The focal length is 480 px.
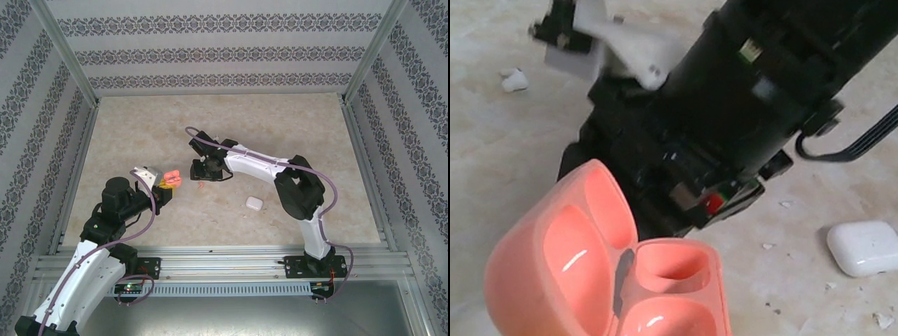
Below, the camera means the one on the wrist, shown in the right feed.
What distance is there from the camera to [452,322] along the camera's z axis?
0.271 metres

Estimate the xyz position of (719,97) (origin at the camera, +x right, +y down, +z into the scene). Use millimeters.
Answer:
(17, -26, 184)

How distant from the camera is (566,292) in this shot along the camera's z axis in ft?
0.221

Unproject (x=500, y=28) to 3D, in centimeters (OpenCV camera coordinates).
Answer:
(-17.5, -14.0, 48.5)

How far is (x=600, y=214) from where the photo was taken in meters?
0.100

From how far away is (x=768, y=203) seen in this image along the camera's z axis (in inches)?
15.69

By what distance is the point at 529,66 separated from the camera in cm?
45.3

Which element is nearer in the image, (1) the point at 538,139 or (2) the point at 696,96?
(2) the point at 696,96

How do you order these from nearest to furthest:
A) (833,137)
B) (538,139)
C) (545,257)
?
(545,257)
(538,139)
(833,137)

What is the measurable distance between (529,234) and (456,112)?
1.210 feet

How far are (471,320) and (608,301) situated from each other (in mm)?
237

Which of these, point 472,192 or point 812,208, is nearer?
point 472,192

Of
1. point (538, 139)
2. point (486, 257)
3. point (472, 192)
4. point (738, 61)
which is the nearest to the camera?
point (738, 61)

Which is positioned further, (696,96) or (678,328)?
(696,96)

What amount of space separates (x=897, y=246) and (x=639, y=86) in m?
0.271

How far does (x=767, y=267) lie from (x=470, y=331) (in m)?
0.207

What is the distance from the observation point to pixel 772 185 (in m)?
0.414

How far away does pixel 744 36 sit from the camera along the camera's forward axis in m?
0.174

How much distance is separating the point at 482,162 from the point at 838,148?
32.8 cm

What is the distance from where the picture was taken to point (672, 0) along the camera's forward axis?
23.96 inches

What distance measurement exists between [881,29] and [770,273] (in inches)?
8.71

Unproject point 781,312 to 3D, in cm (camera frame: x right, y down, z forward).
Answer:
(7.5, 10.0, 32.7)

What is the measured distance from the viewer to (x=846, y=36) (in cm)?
16.4
